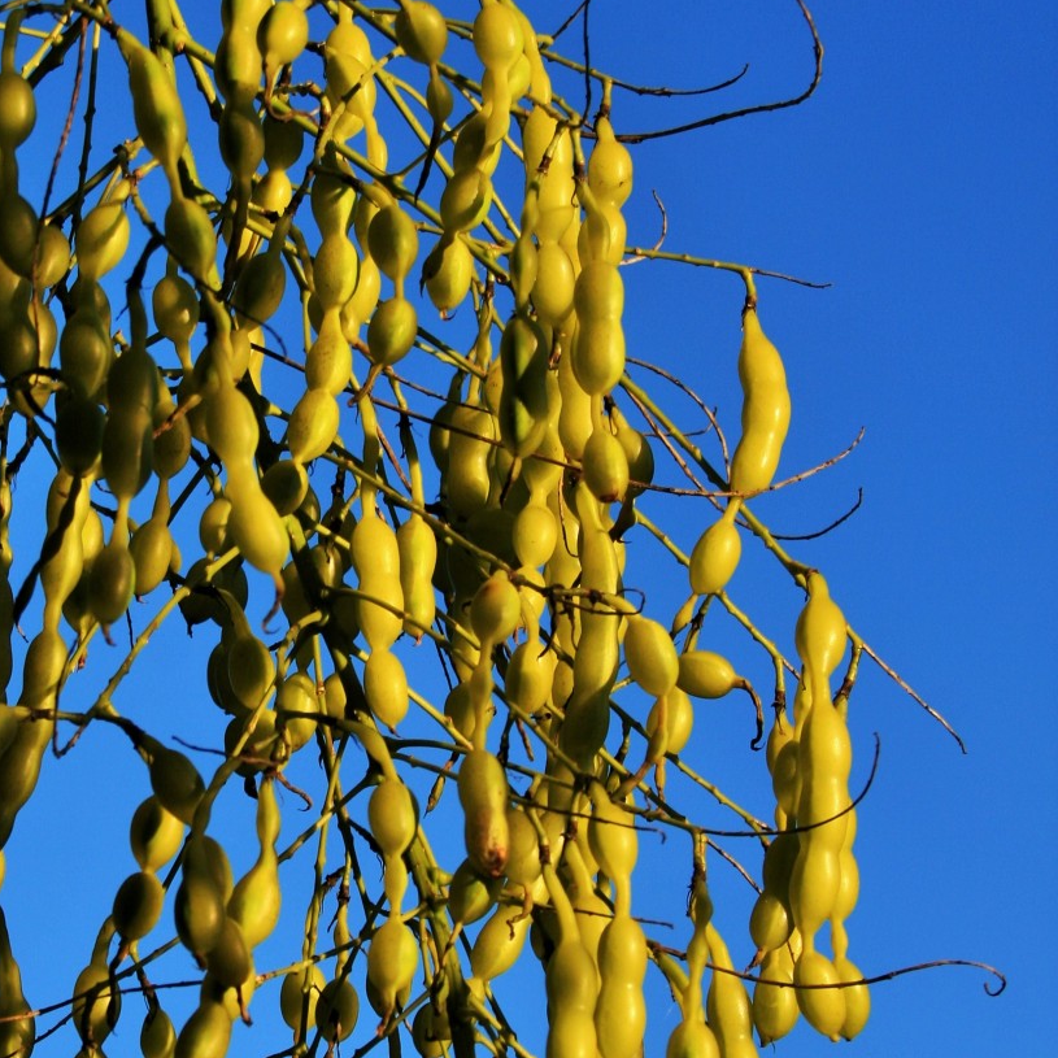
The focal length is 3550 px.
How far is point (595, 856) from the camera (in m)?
0.656
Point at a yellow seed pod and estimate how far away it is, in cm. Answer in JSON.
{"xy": [760, 408], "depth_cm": 69.7}
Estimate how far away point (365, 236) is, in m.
0.683
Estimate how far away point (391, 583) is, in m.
0.651
